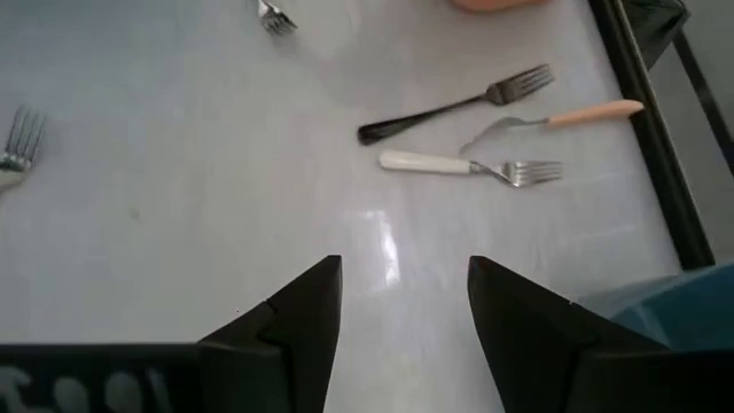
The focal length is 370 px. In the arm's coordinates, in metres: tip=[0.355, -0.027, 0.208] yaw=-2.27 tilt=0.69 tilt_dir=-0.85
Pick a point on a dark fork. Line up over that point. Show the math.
Dark fork: at (510, 90)
Going straight down, the gripper lands at: (355, 308)
Error right in the image ≈ 0.151 m
Error up in the image ≈ 0.212 m
Image right, in the arm's axes = (cos(yaw), sin(yaw)) = (cos(-2.27), sin(-2.27)) = (-0.644, -0.765)
Image up, in the arm's axes = (-sin(yaw), cos(yaw)) = (0.765, -0.644)
Move = error right · image right + error up · image up = 0.151 · (-0.644, -0.765) + 0.212 · (0.765, -0.644) = (0.065, -0.252) m
New position = tip + move = (0.355, -0.027) + (0.065, -0.252) = (0.420, -0.279) m
Distance to move = √(0.065² + (-0.252)²) = 0.260 m
Lined up to begin with (within 0.02 m)? 0.260 ≥ 0.02, so no
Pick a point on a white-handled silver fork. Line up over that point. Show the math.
White-handled silver fork: at (26, 135)
Going straight down, the gripper lands at: (355, 308)
Error right in the image ≈ -0.272 m
Error up in the image ≈ 0.133 m
Image right, in the arm's axes = (cos(yaw), sin(yaw)) = (cos(-2.27), sin(-2.27)) = (-0.644, -0.765)
Image up, in the arm's axes = (-sin(yaw), cos(yaw)) = (0.765, -0.644)
Move = error right · image right + error up · image up = -0.272 · (-0.644, -0.765) + 0.133 · (0.765, -0.644) = (0.277, 0.122) m
New position = tip + move = (0.355, -0.027) + (0.277, 0.122) = (0.632, 0.095) m
Distance to move = √(0.277² + 0.122²) = 0.303 m
Lined up to begin with (within 0.02 m)? 0.303 ≥ 0.02, so no
